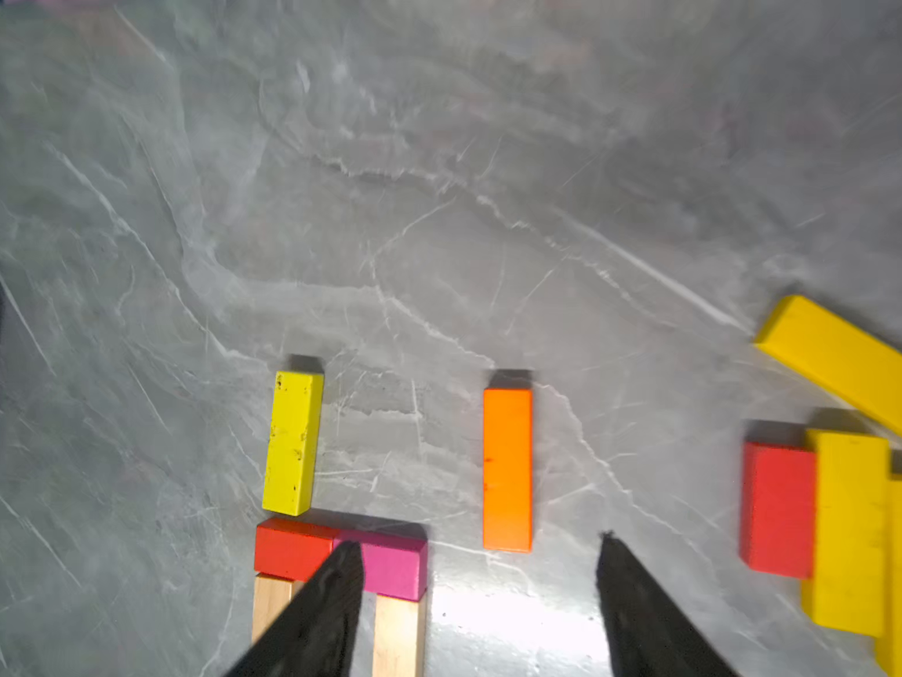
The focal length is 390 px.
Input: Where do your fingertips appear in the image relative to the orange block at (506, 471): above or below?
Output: below
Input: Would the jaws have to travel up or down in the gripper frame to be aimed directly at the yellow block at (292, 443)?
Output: down
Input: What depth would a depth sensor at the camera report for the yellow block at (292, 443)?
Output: ~26.3 centimetres
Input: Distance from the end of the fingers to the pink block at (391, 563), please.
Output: ~17.4 centimetres
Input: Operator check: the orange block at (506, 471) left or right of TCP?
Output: right
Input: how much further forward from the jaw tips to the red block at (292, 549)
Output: ~11.0 centimetres
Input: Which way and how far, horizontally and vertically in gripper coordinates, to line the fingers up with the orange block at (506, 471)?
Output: 2.4 centimetres to the right / 7.9 centimetres down
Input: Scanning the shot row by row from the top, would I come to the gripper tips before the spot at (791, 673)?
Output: yes
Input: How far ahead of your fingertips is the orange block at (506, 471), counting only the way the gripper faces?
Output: ~11.2 centimetres
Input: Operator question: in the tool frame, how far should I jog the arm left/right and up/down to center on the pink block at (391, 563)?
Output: 4.6 centimetres to the left / 13.7 centimetres down
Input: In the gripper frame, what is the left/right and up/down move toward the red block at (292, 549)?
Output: 11.5 centimetres to the left / 14.2 centimetres down
